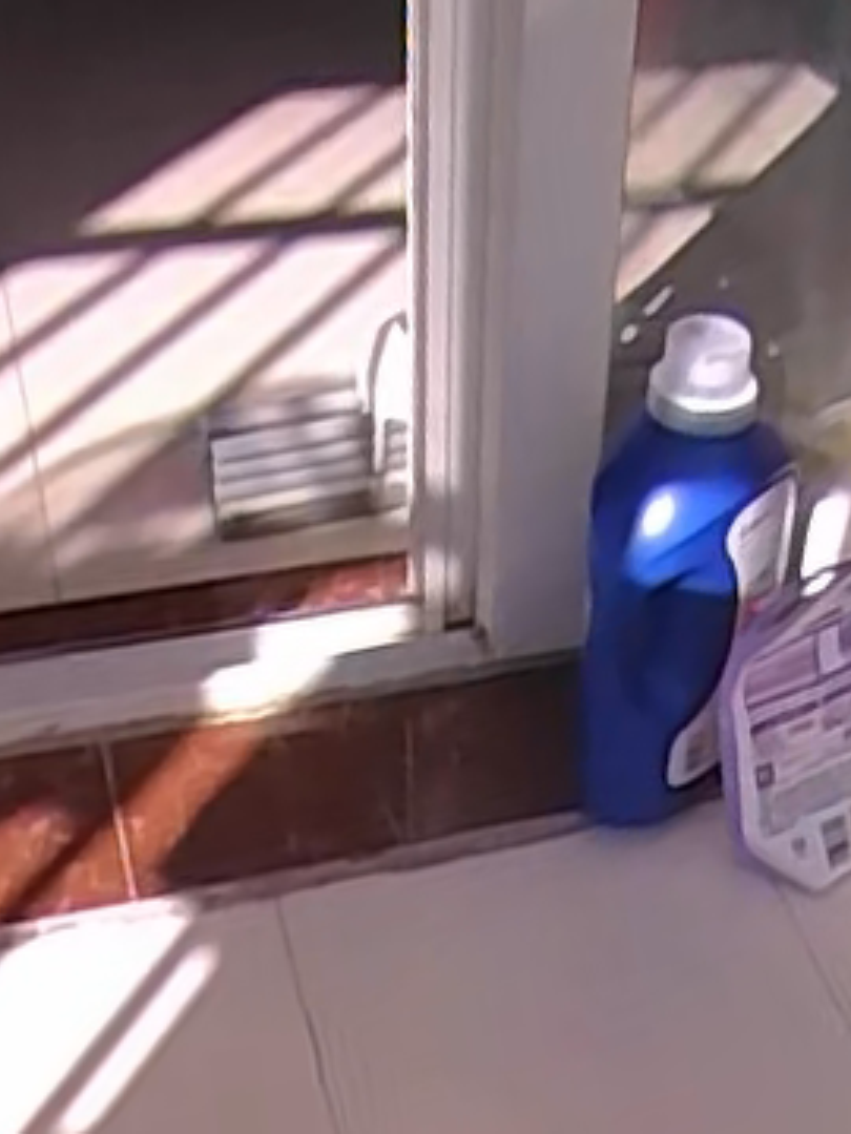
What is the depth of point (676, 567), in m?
1.036
